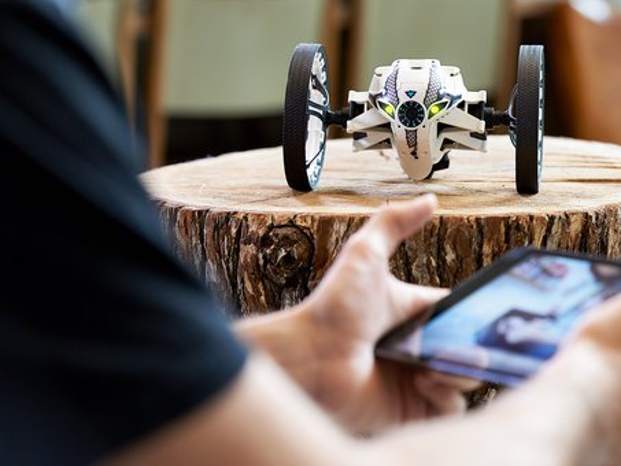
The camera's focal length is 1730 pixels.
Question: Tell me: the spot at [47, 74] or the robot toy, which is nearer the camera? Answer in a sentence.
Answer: The spot at [47, 74] is closer.

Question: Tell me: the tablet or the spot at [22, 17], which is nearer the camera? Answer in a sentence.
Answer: The spot at [22, 17] is closer.

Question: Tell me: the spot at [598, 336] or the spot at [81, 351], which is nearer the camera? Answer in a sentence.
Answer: The spot at [81, 351] is closer.

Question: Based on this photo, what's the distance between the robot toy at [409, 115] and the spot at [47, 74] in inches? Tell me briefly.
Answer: Roughly 21.7 inches.

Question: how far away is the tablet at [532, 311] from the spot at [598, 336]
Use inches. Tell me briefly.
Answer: Around 2.6 inches, point to point.

